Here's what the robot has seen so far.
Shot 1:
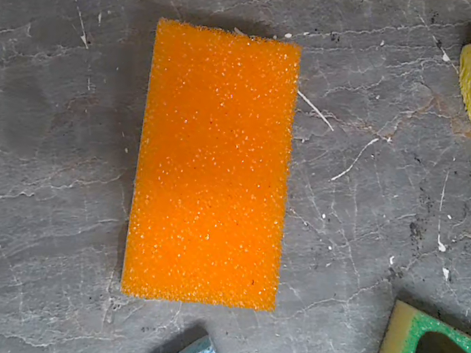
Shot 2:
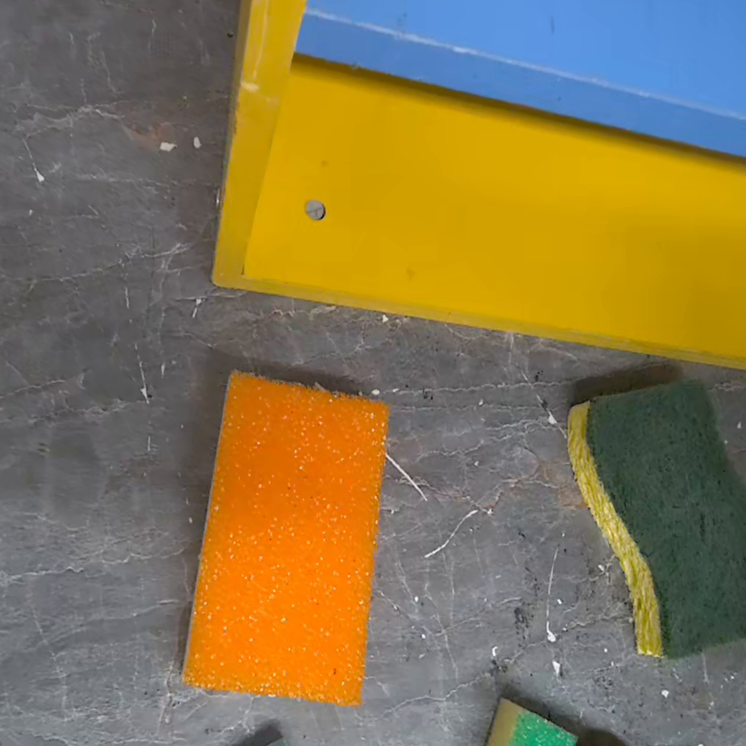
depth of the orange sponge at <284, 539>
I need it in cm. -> about 23.9 cm
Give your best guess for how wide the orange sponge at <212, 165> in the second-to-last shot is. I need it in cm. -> about 6.8 cm
